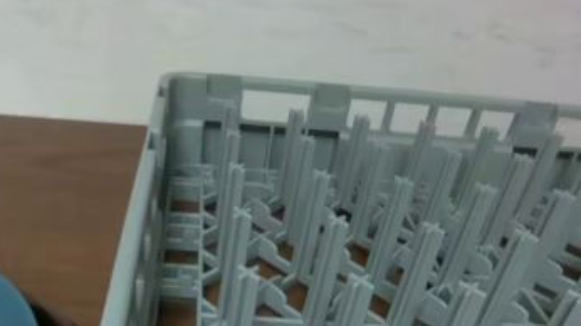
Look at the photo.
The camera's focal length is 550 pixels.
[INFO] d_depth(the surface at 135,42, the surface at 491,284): 22.3cm.
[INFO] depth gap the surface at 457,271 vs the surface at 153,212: 9.1cm.
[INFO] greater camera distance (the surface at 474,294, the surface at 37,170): The surface at 37,170.
